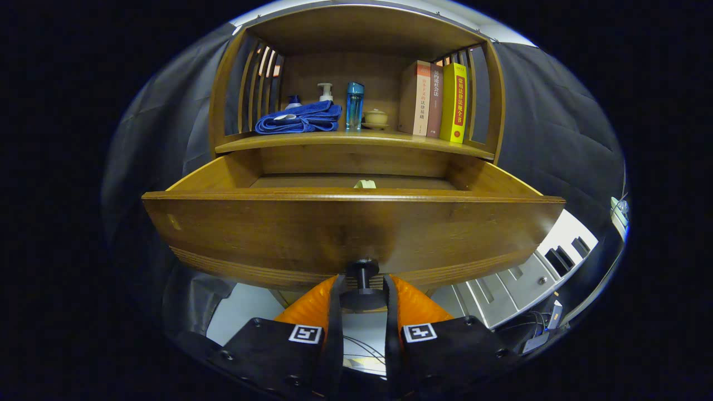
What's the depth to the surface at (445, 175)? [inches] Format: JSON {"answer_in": 17.7}
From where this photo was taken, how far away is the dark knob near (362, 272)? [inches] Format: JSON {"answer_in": 5.3}
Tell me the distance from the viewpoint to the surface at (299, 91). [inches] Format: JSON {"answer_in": 18.8}
